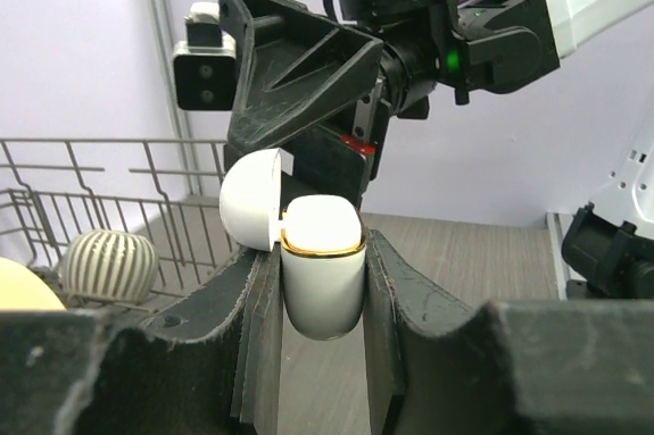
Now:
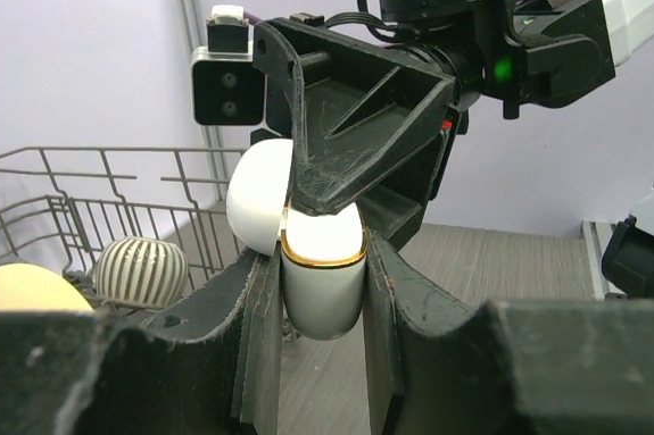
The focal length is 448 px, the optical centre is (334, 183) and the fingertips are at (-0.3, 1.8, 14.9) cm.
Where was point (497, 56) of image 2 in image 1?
[448, 48]
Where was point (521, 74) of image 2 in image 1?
[465, 64]
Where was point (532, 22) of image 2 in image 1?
[482, 15]
